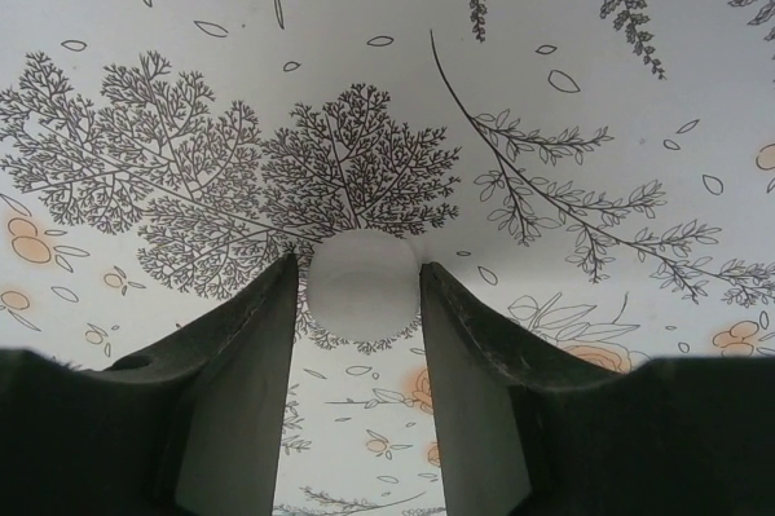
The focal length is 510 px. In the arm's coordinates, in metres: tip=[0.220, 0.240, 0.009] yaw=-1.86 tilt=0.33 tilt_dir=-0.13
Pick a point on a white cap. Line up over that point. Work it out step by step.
White cap: pixel (361, 286)
Where the gripper would land: (357, 269)
Error right in the image ≈ 0.002 m
Error up in the image ≈ 0.002 m
Image right, in the arm's axes = (cos(yaw), sin(yaw)) = (cos(-1.86), sin(-1.86)) = (-0.285, -0.958)
Image up, in the arm's axes = (-sin(yaw), cos(yaw)) = (0.958, -0.285)
Move = error right × image right + error up × image up = 0.002 × (-0.285, -0.958) + 0.002 × (0.958, -0.285) = (0.001, -0.002) m
New position = tip + move = (0.220, 0.240) + (0.001, -0.002) = (0.221, 0.238) m
Distance to move = √(0.001² + (-0.002)²) = 0.002 m
Lined up before the move (within 0.02 m)? 0.002 < 0.02, so yes
